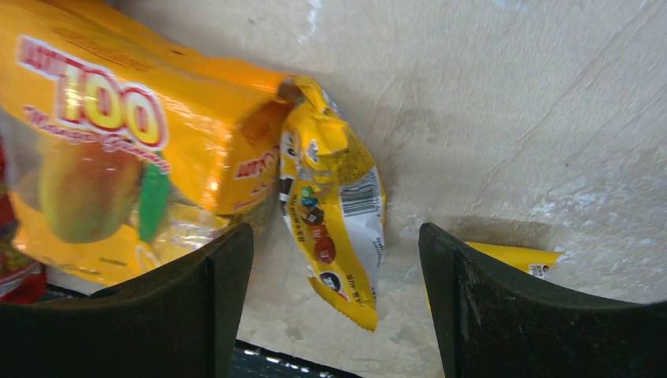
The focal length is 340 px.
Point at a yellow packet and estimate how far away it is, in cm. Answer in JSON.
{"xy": [332, 190], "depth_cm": 16.2}
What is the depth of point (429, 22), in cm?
15.1
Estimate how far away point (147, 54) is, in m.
0.145
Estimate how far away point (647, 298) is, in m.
0.167
